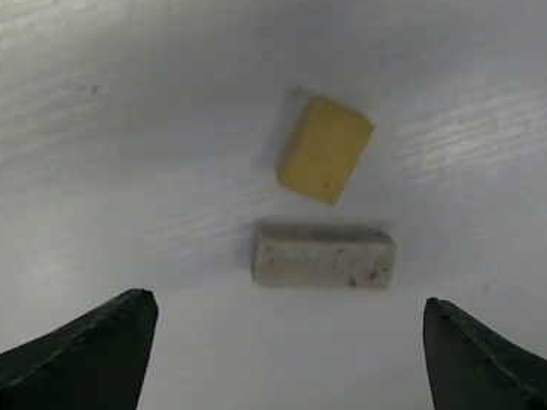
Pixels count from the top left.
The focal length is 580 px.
1. Does pixel (197, 407) appear closer to the camera than the yellow eraser seen at (325, 149) in this picture? Reply YES or NO.
NO
2. Depth reading at the table seen at (15, 62)? No need to be exact.
approx. 18 centimeters
3. Compare the depth of pixel (410, 152) and pixel (149, 28); which is closer to the camera?
pixel (149, 28)
4. Estimate the distance that separates pixel (418, 53) and the table seen at (15, 62). No need to be exact.
approx. 13 centimeters
5. Estimate the true distance between the yellow eraser seen at (325, 149) and the grey eraser seen at (322, 254). No need to be exact.
approx. 4 centimeters
6. Estimate depth: the grey eraser seen at (322, 254). No need to be exact.
approx. 21 centimeters
7. is pixel (287, 210) behind pixel (112, 390) depth-wise
Reply YES or NO.
YES
8. Please tell me the depth of pixel (418, 53) as seen from the camera. No need to be exact.
approx. 20 centimeters
